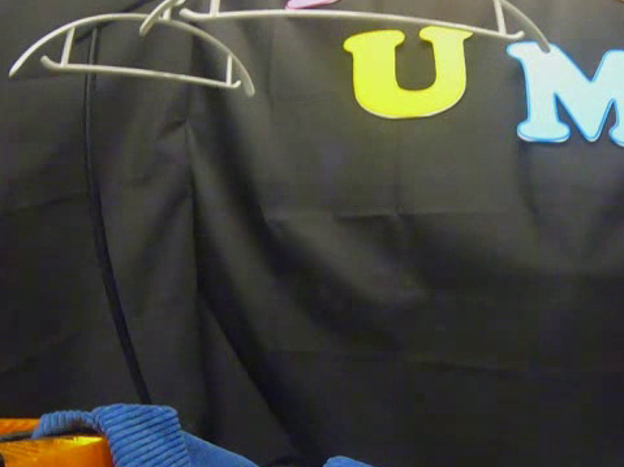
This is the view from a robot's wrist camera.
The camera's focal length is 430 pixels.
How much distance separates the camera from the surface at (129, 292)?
86.9 cm.
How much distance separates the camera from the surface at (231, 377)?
105.2 cm.
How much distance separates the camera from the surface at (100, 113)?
79.2 cm.
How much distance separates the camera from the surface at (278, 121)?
95.4 cm.
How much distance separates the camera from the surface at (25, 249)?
67.1 cm.
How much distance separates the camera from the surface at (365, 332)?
89.9 cm.
